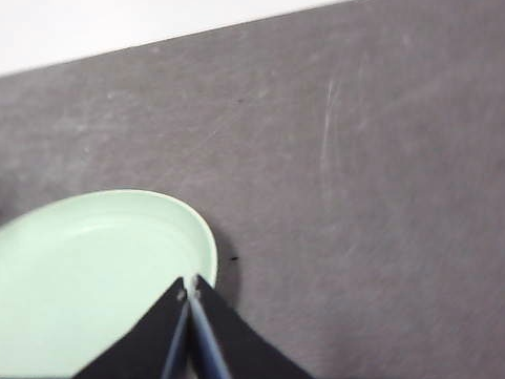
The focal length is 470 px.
1. How far must the end effector move forward until its tips are level with the plate at (56, 293)?
[A] 8 cm [B] 34 cm [C] 4 cm [D] 16 cm
D
2. How far do I shift left or right to line up with the plate at (56, 293)?
[A] 9 cm right [B] 9 cm left
B
3. What is the vertical displacement of the plate at (56, 293) from the gripper axis in the gripper frame?
[A] 11 cm up [B] 11 cm down
B
